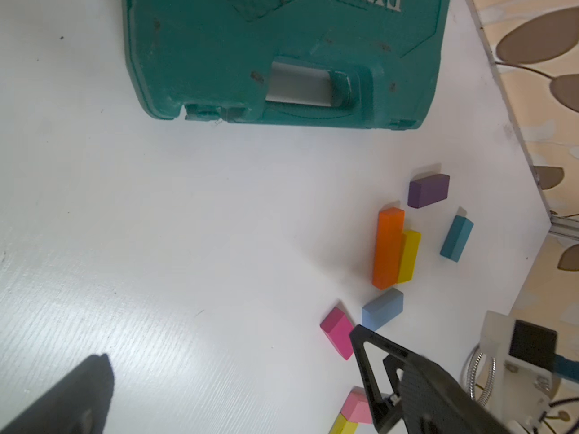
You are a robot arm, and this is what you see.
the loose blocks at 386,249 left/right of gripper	right
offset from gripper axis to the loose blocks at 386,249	right 14.9 centimetres and down 11.5 centimetres
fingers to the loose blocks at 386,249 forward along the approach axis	22.3 centimetres
